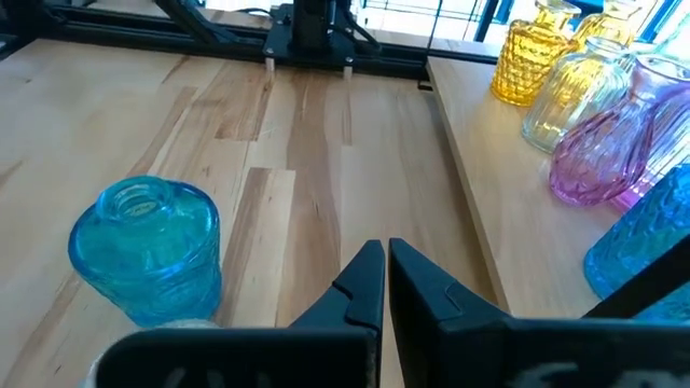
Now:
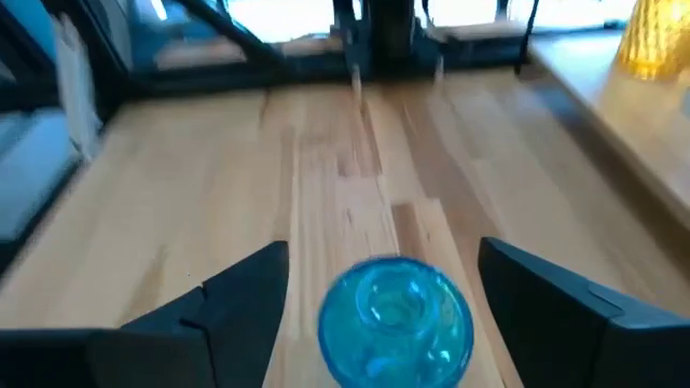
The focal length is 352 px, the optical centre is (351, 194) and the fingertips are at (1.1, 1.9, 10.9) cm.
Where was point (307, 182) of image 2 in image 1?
[184, 136]
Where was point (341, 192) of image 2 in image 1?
[211, 148]
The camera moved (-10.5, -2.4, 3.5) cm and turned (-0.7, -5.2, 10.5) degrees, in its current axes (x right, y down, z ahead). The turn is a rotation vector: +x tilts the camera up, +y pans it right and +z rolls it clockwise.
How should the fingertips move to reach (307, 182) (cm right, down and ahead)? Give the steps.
Same point in image 1: (184, 136)
Lens distortion: small
Without the rotation = (184, 136) rotated by (0.7, 5.2, -10.5) degrees = (214, 161)
Disparity in x = 214 - 307 = -93 px
Pixels from centre = 214 - 351 = -137 px
Depth = (focal length · move right - pixels from centre · move ahead) / disparity = (352 · (-10.5) - (-137) · 3.5) / (-93) = (-3696 - (-479.5)) / (-93) = -3216.5 / (-93) = 34.6 cm
Right of the camera = (x - centre x) · depth / focal length = (307 - 351) · 34.6 / 352 = -4.3 cm
Down from the camera = (y - centre y) · depth / focal length = (182 - 194) · 34.6 / 352 = -1.2 cm
From the fingertips = (right, down, depth) - fingertips = (-4.3, -1.2, 34.6) - (1.1, 1.9, 10.9) = (-5.4, -3.1, 23.7) cm
Between the fingers? no
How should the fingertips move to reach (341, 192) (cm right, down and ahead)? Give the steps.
Same point in image 1: (211, 148)
Lens distortion: small
Without the rotation = (211, 148) rotated by (0.7, 5.2, -10.5) degrees = (240, 168)
Disparity in x = 240 - 341 = -101 px
Pixels from centre = 240 - 351 = -111 px
Depth = (focal length · move right - pixels from centre · move ahead) / disparity = (352 · (-10.5) - (-111) · 3.5) / (-101) = (-3696 - (-388.5)) / (-101) = -3307.5 / (-101) = 32.7 cm
Right of the camera = (x - centre x) · depth / focal length = (341 - 351) · 32.7 / 352 = -0.9 cm
Down from the camera = (y - centre y) · depth / focal length = (192 - 194) · 32.7 / 352 = -0.2 cm
From the fingertips = (right, down, depth) - fingertips = (-0.9, -0.2, 32.7) - (1.1, 1.9, 10.9) = (-2.0, -2.1, 21.8) cm
Between the fingers? no
